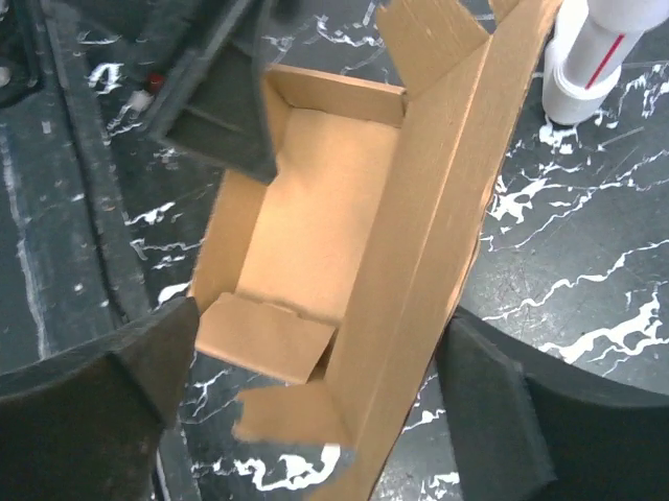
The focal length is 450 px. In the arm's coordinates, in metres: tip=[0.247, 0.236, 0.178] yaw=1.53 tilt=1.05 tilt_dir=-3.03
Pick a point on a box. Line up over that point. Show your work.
Box: pixel (339, 249)
Going straight down, the gripper lands at: (361, 314)
Gap right in the picture ≈ -0.028 m
Gap up in the picture ≈ 0.047 m
Picture right, in the arm's axes = (cos(yaw), sin(yaw)) = (cos(1.53), sin(1.53)) = (0.041, 0.999)
Picture up, in the arm's axes = (-sin(yaw), cos(yaw)) = (-0.999, 0.041)
Move = gap right × picture right + gap up × picture up = -0.028 × (0.041, 0.999) + 0.047 × (-0.999, 0.041) = (-0.048, -0.026) m
Target = tip + move = (0.247, 0.236) + (-0.048, -0.026) = (0.199, 0.210) m
Distance to move = √((-0.048)² + (-0.026)²) = 0.055 m
Already lined up (within 0.02 m)? 0.055 ≥ 0.02, so no
